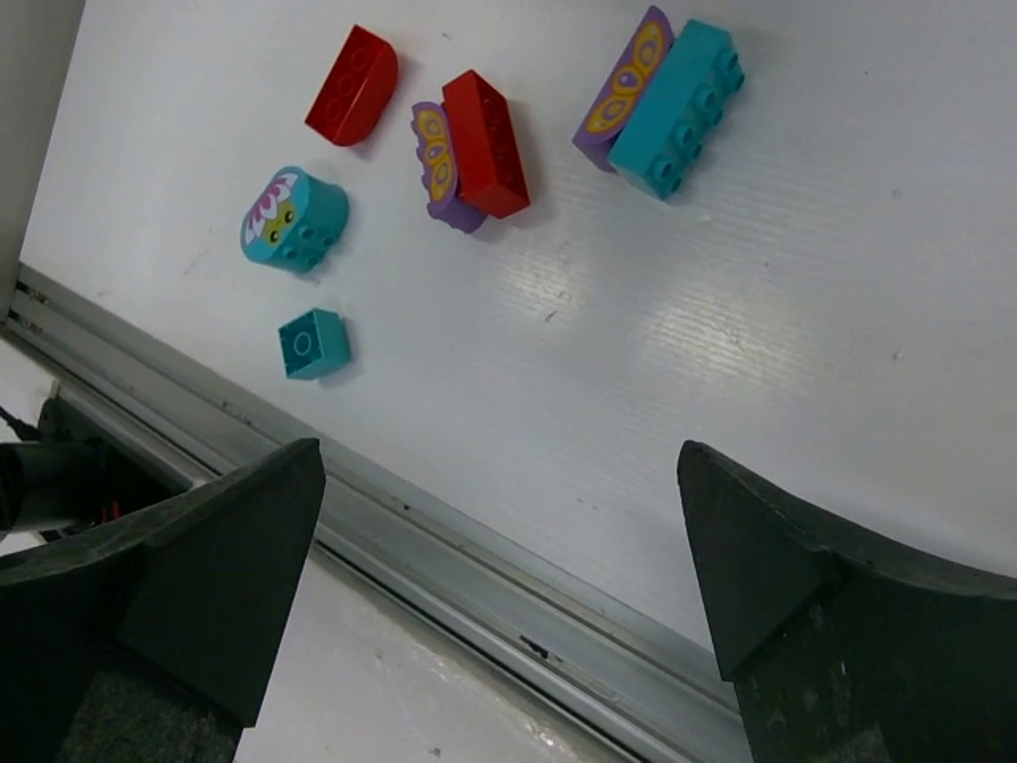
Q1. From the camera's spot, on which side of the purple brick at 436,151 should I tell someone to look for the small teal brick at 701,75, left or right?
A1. right

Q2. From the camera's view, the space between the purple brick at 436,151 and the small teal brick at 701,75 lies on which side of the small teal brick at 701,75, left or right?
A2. left

